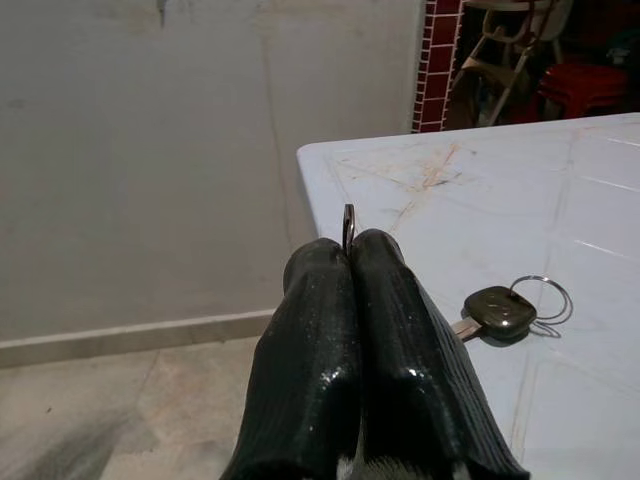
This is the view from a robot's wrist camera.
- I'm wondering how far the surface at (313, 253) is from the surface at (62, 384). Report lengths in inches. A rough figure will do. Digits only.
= 47
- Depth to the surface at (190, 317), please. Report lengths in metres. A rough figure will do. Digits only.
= 1.06
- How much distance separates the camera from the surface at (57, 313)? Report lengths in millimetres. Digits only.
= 995
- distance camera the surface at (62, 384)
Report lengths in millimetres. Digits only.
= 1018
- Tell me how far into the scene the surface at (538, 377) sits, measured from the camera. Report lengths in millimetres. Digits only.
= 202
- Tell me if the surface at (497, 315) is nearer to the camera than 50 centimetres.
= yes
